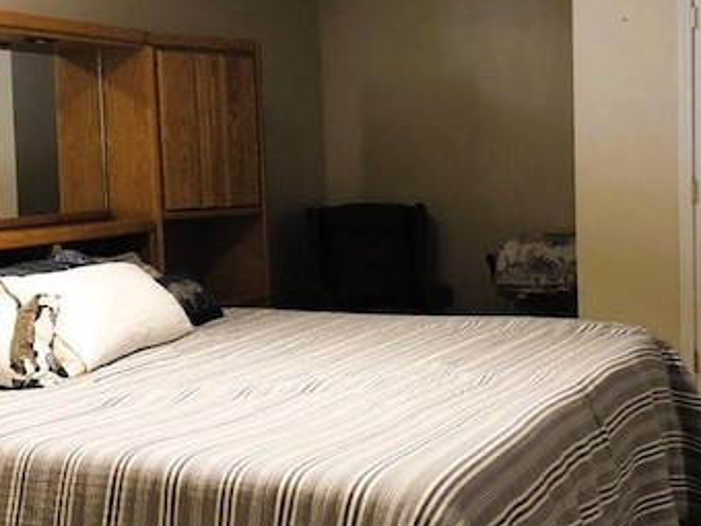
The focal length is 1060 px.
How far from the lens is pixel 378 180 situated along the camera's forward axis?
622 centimetres

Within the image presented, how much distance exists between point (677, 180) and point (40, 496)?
3.23m

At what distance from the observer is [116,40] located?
409 cm

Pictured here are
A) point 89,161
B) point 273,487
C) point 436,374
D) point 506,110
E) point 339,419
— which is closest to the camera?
point 273,487

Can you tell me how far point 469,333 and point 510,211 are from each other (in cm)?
263

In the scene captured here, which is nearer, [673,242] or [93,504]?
[93,504]

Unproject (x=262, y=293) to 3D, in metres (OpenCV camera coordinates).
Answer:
(-0.39, 0.14, 4.81)

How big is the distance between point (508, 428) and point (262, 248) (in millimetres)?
2784

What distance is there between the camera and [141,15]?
4.84m

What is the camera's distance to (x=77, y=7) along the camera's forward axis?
448cm

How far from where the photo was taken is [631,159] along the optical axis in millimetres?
4602

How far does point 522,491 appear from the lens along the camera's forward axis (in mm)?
2007

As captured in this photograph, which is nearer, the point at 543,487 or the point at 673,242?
the point at 543,487

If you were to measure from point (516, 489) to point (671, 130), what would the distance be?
2.90 metres

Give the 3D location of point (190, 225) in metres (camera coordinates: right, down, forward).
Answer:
(-0.73, -0.17, 4.88)

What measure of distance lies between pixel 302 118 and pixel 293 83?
210mm

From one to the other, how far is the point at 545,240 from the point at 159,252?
198 cm

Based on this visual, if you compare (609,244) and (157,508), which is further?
(609,244)

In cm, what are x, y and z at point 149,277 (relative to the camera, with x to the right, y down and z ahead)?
(-65, 5, 349)

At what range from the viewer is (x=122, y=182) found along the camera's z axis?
169 inches

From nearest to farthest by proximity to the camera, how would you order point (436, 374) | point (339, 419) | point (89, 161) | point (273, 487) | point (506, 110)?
point (273, 487)
point (339, 419)
point (436, 374)
point (89, 161)
point (506, 110)

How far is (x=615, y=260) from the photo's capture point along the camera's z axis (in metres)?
4.68

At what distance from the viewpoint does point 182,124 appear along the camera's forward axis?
434cm
